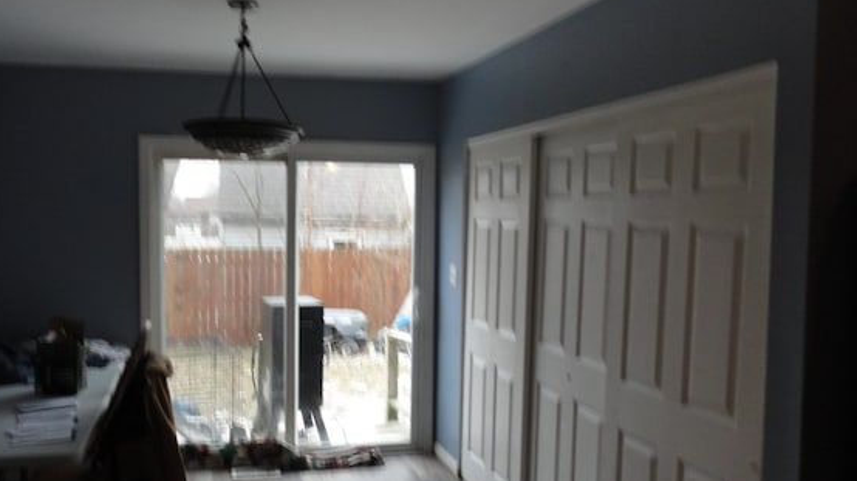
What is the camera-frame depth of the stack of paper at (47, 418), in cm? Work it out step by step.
Opposite edges: (6, 430), (78, 428)
True size parallel to the image plane ≈ 29.5 cm
Size in pixels = √((78 − 6)² + (430 − 428)²) = 72 px
Focal length ≈ 720 px
Depth = focal length × true size / size in pixels = 720 × 29.5 / 72 = 295.0 cm
